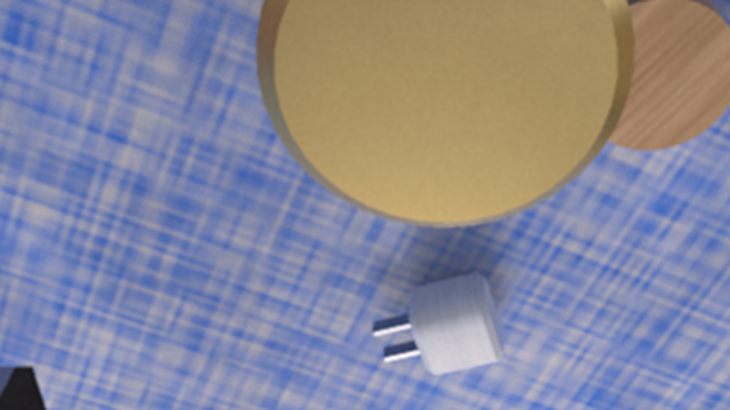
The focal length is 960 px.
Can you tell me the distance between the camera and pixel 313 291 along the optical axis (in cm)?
35.3

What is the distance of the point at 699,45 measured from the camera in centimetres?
27.1

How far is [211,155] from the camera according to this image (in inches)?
12.75

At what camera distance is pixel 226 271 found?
1.146 ft

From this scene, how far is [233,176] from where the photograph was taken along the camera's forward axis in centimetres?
32.8

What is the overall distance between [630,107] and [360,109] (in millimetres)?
124

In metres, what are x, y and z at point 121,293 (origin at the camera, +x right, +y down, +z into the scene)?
(-0.088, 0.032, 0.357)

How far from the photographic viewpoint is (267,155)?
1.058ft

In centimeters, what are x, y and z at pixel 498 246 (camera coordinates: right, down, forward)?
(4.7, 1.5, 33.8)

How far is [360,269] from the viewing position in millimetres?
346

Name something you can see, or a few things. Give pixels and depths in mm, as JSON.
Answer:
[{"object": "plug", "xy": [447, 325], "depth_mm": 327}, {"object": "can", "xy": [444, 47], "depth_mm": 180}, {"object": "cylinder", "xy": [675, 64], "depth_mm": 274}]

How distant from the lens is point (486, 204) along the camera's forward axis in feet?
0.65
